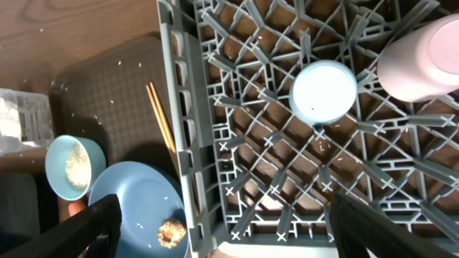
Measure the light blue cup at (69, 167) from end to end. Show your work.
True span: about 12.2 cm
Edges: (54, 191), (89, 139)
Apparent span = sqrt((89 - 54)^2 + (191 - 139)^2) = 63 px
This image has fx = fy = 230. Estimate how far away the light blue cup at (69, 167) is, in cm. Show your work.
Distance from the camera = focal length * true span / apparent span = 230 * 12.2 / 63 = 44.5 cm
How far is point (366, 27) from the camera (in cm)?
28.1
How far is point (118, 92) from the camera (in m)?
0.432
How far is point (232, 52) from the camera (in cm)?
35.2
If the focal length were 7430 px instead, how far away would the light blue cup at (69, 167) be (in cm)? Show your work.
Distance from the camera = focal length * true span / apparent span = 7430 * 12.2 / 63 = 1438.8 cm
